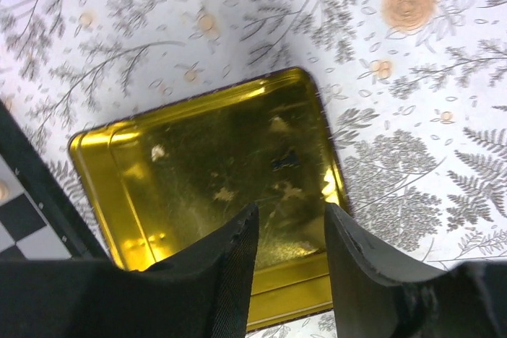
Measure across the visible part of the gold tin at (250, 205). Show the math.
Physical size ≈ 17.9 cm
Endpoints: (111, 248), (341, 178)
Size in pixels = √((341 - 111)² + (248 - 178)²) = 240 px
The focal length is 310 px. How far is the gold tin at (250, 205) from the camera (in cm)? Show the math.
Depth = focal length × physical size / size in pixels = 310 × 17.9 / 240 = 23.1 cm
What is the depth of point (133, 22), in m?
0.240
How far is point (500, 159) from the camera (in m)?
0.262
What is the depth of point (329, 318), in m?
0.285
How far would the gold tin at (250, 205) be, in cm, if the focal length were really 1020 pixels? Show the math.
Depth = focal length × physical size / size in pixels = 1020 × 17.9 / 240 = 76.1 cm
